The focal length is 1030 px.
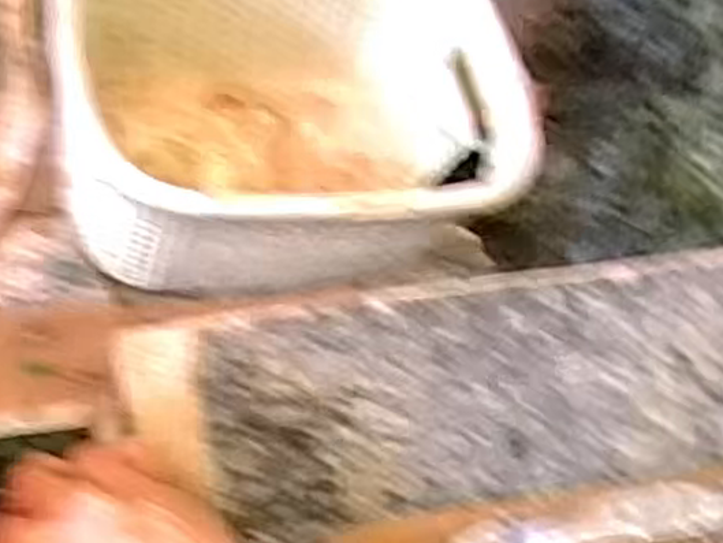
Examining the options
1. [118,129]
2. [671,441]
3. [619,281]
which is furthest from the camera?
[118,129]

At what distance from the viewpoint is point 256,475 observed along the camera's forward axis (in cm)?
39.1

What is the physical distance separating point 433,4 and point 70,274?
0.840 feet

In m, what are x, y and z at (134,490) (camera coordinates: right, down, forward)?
(-0.074, 0.071, 0.328)

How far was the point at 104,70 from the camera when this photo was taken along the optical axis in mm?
587

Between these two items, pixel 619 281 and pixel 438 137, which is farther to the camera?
pixel 438 137

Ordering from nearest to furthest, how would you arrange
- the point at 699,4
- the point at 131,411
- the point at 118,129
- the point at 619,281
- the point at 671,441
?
1. the point at 131,411
2. the point at 671,441
3. the point at 619,281
4. the point at 118,129
5. the point at 699,4

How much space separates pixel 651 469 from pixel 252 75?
1.112 feet

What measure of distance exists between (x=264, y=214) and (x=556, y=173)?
32.0 centimetres

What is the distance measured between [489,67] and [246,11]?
0.473 feet

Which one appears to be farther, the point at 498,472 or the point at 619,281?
the point at 619,281

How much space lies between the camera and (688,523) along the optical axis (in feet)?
1.24

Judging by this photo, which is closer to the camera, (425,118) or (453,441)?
(453,441)

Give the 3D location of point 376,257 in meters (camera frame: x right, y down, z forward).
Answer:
(0.008, -0.007, 0.569)

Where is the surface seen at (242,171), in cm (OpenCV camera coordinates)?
(-7.2, -6.0, 61.9)

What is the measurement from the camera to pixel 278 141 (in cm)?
64.7

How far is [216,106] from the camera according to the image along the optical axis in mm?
643

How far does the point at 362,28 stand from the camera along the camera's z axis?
2.076 feet

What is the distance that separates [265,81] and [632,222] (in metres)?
0.26

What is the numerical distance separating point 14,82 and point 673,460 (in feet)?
1.30

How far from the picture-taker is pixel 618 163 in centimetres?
72.2

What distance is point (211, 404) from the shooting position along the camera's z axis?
40.4 cm

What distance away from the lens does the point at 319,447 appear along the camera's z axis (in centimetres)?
40.7
